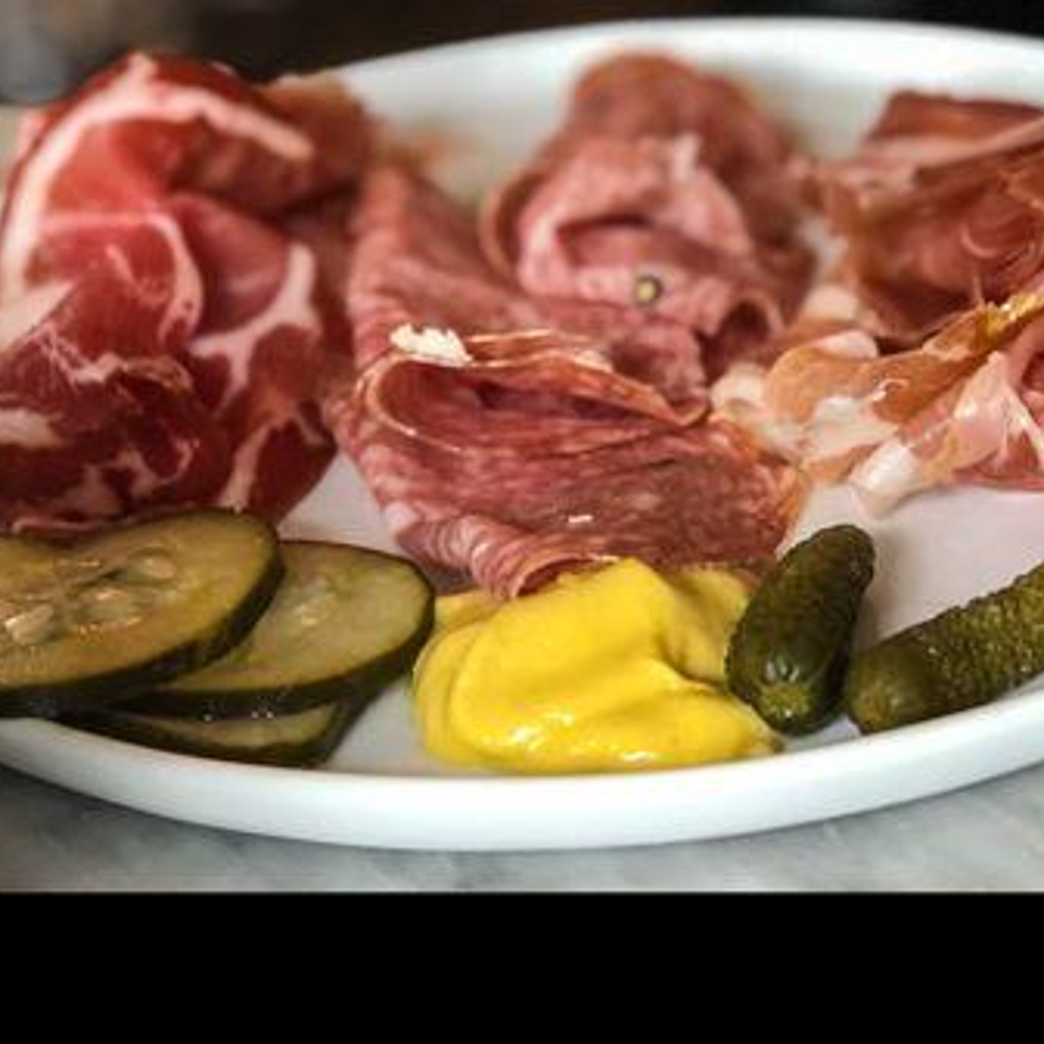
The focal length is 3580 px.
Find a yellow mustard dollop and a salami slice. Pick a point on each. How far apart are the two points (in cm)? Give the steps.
Yellow mustard dollop: at (588, 675), depth ≈ 51.7 cm
Salami slice: at (535, 417), depth ≈ 59.2 cm
Gap in the image plane ≈ 3.8 cm
Depth gap = 59.2 - 51.7 = 7.5 cm
Total distance = sqrt(gap in the image plane^2 + depth gap^2) = sqrt(3.8^2 + 7.5^2) = 8.4 cm
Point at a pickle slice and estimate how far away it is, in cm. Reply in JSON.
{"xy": [54, 607], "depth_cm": 52.9}
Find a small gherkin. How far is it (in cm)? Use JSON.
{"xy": [986, 644], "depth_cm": 51.4}
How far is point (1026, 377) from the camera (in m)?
0.558
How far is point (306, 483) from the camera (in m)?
0.599
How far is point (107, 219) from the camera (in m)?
0.636
